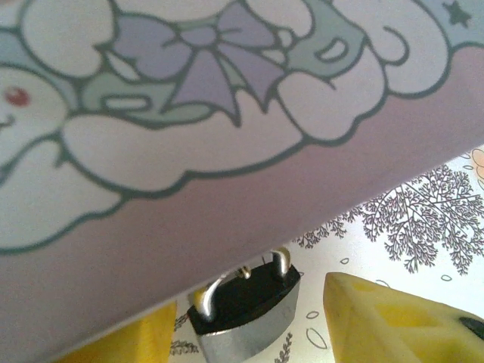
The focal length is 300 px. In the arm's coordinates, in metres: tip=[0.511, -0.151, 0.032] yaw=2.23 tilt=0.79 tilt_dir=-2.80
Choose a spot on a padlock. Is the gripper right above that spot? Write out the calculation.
Padlock: pixel (246, 310)
Where the gripper would land: (250, 289)
Error right in the image ≈ -0.003 m
Error up in the image ≈ -0.005 m
Image right, in the arm's axes = (cos(yaw), sin(yaw)) = (cos(2.23), sin(2.23)) = (-0.612, 0.790)
Image up, in the arm's axes = (-sin(yaw), cos(yaw)) = (-0.790, -0.612)
Move = error right × image right + error up × image up = -0.003 × (-0.612, 0.790) + (-0.005) × (-0.790, -0.612) = (0.006, 0.001) m
New position = tip + move = (0.511, -0.151) + (0.006, 0.001) = (0.517, -0.150) m
Distance to move = √(0.006² + 0.001²) = 0.006 m
Lined up (within 0.02 m)? 0.006 < 0.02, so yes
